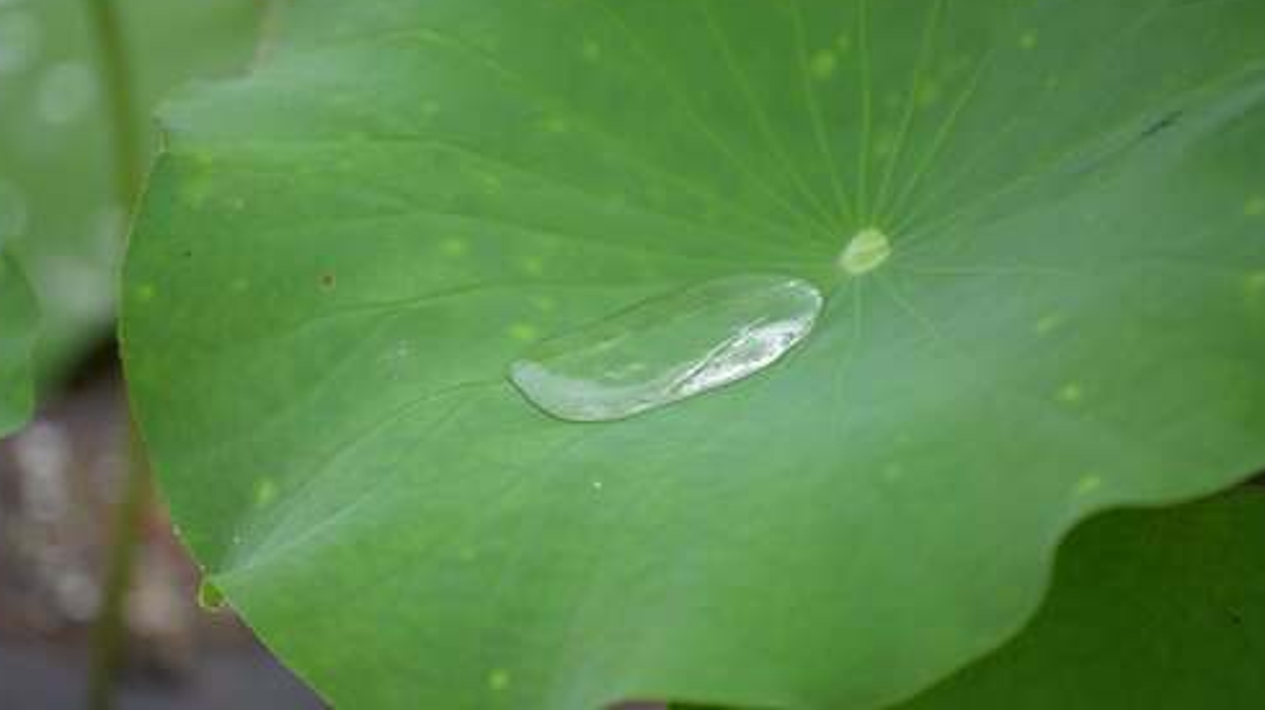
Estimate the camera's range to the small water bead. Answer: About 55.6 cm
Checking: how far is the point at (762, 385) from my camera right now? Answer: About 53.4 cm
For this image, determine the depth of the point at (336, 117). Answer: About 60.1 cm
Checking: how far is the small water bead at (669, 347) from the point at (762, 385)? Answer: About 3.1 cm
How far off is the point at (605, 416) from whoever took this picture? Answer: About 53.9 cm
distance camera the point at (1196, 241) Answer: About 51.5 cm
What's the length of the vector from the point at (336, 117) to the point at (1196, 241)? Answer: About 20.8 cm
